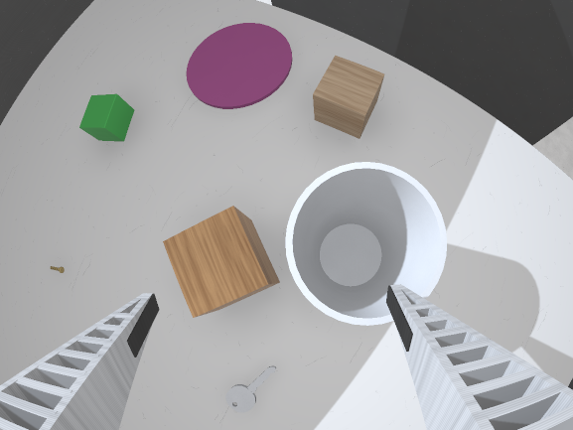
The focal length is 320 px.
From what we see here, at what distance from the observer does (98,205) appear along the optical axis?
0.249 metres

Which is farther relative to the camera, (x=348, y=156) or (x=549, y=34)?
(x=549, y=34)

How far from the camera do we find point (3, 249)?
0.844 ft

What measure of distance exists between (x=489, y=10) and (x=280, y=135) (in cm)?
43.7

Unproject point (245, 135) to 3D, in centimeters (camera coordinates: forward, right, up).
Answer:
(24.4, -3.2, 6.2)

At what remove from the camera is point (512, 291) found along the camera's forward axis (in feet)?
0.649

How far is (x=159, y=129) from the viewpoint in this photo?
0.255 metres

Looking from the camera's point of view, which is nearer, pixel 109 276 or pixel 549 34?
pixel 109 276

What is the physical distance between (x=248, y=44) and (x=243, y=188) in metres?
0.134

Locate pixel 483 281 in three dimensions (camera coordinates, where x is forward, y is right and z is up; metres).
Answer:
(0.203, 0.145, -0.049)

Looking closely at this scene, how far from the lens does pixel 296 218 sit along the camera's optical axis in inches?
5.31

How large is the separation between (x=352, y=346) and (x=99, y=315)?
0.671 feet

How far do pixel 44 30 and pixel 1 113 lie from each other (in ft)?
0.515

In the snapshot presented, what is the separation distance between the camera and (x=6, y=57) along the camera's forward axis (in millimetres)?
328

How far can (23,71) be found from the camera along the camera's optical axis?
37.4cm

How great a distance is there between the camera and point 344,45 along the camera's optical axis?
0.251 metres
